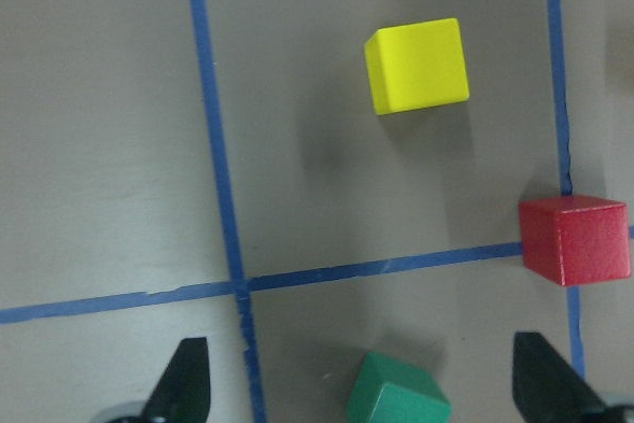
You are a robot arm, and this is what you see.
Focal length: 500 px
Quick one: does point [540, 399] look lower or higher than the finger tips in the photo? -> Lower.
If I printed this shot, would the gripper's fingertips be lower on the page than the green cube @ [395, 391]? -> No.
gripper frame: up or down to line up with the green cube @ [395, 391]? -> Down.
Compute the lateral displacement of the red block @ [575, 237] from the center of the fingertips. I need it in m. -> 0.149 meters right.
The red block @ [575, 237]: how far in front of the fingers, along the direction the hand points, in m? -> Roughly 0.157 meters.
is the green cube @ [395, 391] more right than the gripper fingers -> Yes.
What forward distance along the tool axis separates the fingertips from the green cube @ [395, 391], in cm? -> Roughly 13.8 centimeters.
